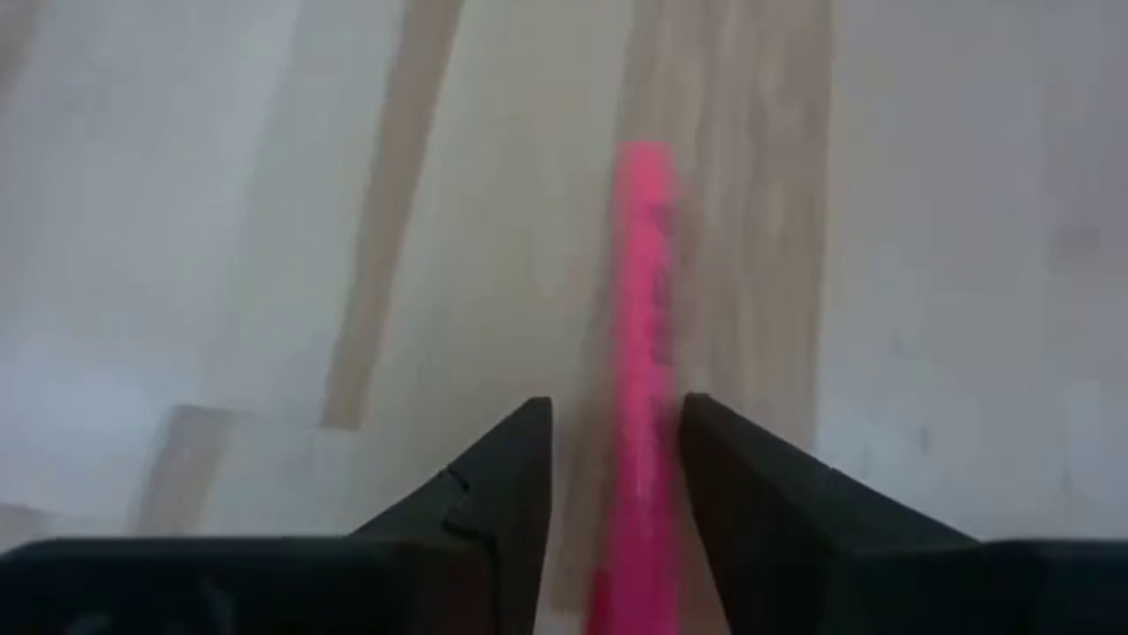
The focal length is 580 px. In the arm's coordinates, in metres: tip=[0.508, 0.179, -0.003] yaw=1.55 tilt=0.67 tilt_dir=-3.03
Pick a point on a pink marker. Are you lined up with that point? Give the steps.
Pink marker: pixel (644, 265)
Spot straight below the gripper: (622, 423)
Error right in the image ~ 0.005 m
Error up in the image ~ 0.032 m
Image right, in the arm's axes = (cos(yaw), sin(yaw)) = (cos(1.55), sin(1.55)) = (0.021, 1.000)
Image up, in the arm's axes = (-sin(yaw), cos(yaw)) = (-1.000, 0.021)
Move = error right * image right + error up * image up = 0.005 * (0.021, 1.000) + 0.032 * (-1.000, 0.021) = (-0.032, 0.006) m
New position = tip + move = (0.508, 0.179) + (-0.032, 0.006) = (0.476, 0.185) m
Length of the move = sqrt((-0.032)**2 + 0.006**2) = 0.033 m
Lined up (within 0.02 m)? 0.033 >= 0.02, so no
